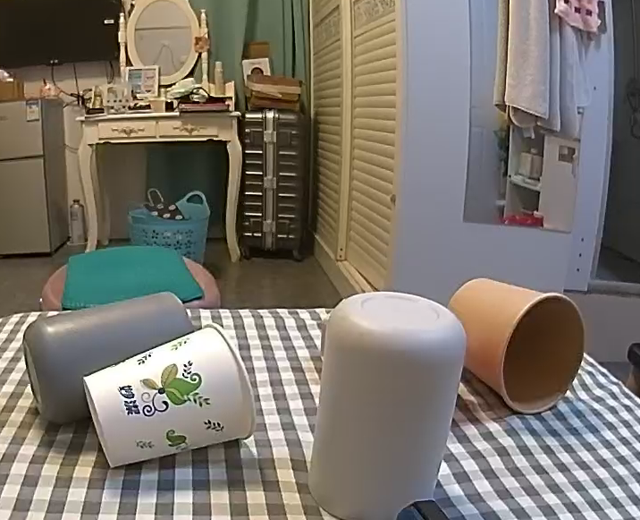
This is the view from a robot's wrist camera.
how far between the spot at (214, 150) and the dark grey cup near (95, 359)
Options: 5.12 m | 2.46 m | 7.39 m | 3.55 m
2.46 m
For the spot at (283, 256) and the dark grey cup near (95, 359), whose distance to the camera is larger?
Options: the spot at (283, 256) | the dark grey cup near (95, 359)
the spot at (283, 256)
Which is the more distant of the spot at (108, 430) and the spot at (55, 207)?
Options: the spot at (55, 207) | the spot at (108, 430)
the spot at (55, 207)
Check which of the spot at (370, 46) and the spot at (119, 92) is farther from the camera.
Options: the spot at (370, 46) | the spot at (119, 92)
the spot at (119, 92)
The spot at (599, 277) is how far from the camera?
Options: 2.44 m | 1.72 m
1.72 m
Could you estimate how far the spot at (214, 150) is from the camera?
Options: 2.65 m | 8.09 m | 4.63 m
2.65 m
